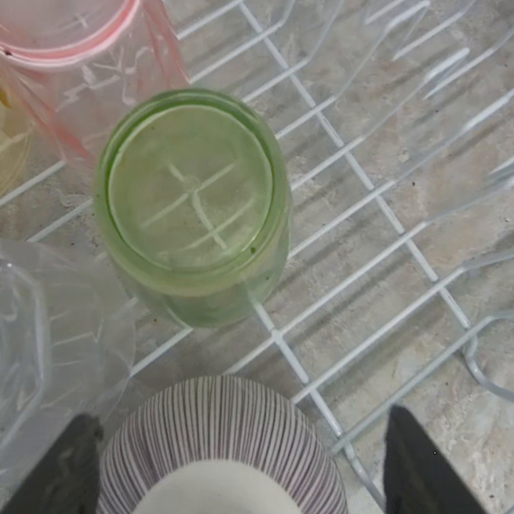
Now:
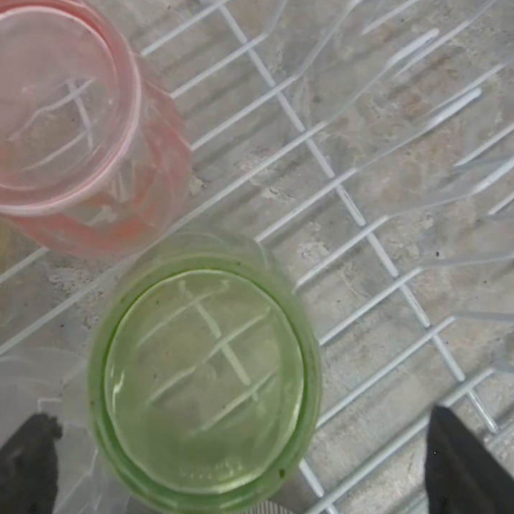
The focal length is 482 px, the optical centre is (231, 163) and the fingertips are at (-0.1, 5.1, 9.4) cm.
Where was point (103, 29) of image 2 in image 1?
out of view
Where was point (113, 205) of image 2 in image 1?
[117, 75]
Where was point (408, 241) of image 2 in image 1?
[386, 173]
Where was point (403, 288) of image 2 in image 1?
[378, 198]
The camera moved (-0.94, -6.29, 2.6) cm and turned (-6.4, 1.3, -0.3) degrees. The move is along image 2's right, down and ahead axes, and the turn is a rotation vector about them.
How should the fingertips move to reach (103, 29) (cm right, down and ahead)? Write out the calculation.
Match in image 1: out of view, so can't triangulate
Estimated depth ≈ 14.2 cm
Right of the camera ≈ -3.8 cm
Down from the camera ≈ -3.7 cm
From the fingertips = (right, down, depth) - fingertips = (-3.8, -3.7, 14.2) - (-0.1, 5.1, 9.4) = (-3.7, -8.8, 4.8) cm
Between the fingers? no
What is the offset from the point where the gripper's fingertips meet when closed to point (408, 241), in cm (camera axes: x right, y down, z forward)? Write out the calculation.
Match in image 1: (386, 173)
Lens distortion: small
With the camera's turn undone = (386, 173) rotated by (6.4, -1.3, 0.3) degrees = (375, 120)
Disparity in y = 120 - 241 = -121 px
Pixels from centre = 120 - 163 = -43 px
Depth = (focal length · move down - pixels from centre · move ahead) / disparity = (482 · (-6.29) - (-43) · 2.6) / (-121) = (-3031.78 - (-111.8)) / (-121) = -2919.98 / (-121) = 24.1 cm
Right of the camera ≈ 8.9 cm
Down from the camera ≈ 3.6 cm
From the fingertips = (right, down, depth) - fingertips = (8.9, 3.6, 24.1) - (-0.1, 5.1, 9.4) = (9.0, -1.5, 14.7) cm
Between the fingers? no
